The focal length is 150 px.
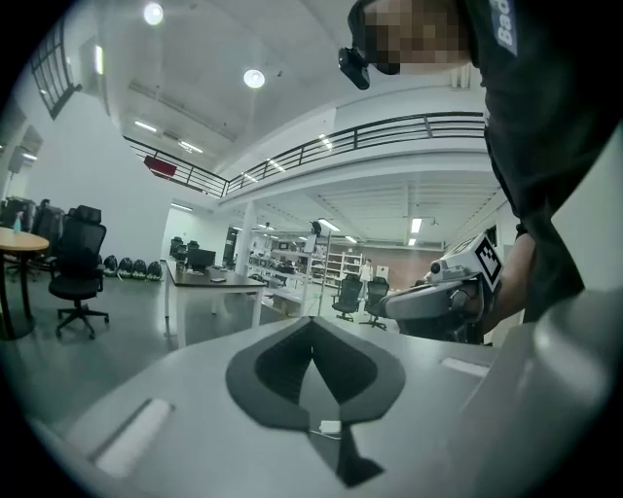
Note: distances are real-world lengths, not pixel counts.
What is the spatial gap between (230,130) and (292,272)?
16.227ft

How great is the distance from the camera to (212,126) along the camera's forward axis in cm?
349.2

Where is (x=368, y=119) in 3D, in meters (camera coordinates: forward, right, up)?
(2.266, 1.144, 2.531)

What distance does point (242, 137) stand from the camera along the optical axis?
3.89 metres

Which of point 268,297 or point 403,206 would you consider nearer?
point 403,206

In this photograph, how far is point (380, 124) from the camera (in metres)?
2.03

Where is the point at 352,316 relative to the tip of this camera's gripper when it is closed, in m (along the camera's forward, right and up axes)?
(3.136, 0.998, -1.652)

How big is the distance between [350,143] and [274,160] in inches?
83.16

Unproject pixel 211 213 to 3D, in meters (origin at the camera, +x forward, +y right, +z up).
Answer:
(5.118, -3.945, 1.289)

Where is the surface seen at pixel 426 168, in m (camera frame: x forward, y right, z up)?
(1.406, 1.430, 0.954)

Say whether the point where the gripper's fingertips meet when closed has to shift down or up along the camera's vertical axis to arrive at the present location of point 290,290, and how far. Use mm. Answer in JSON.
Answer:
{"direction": "down", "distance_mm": 866}

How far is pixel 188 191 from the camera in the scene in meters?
4.08

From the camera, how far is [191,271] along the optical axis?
1152 mm

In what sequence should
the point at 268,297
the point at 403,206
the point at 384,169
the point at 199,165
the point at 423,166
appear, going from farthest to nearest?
the point at 199,165 > the point at 268,297 > the point at 403,206 > the point at 384,169 > the point at 423,166

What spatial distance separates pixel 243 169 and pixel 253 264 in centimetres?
354.3

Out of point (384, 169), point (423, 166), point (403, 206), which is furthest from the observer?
point (403, 206)

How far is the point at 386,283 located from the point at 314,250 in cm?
202.1

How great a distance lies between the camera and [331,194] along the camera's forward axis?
3.10m

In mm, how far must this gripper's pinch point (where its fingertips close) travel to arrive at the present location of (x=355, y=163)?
2394

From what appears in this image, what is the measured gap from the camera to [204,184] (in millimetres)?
4563

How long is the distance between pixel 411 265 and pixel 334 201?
4.05 meters

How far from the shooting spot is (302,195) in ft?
10.59

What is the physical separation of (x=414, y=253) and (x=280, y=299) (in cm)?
518.6

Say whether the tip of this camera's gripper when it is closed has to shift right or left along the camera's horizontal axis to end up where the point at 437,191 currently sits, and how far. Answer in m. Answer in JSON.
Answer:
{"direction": "right", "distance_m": 2.138}

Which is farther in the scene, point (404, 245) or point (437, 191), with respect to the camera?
point (404, 245)

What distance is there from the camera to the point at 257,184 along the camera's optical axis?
3.41m

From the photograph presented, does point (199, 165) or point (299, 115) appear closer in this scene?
point (299, 115)
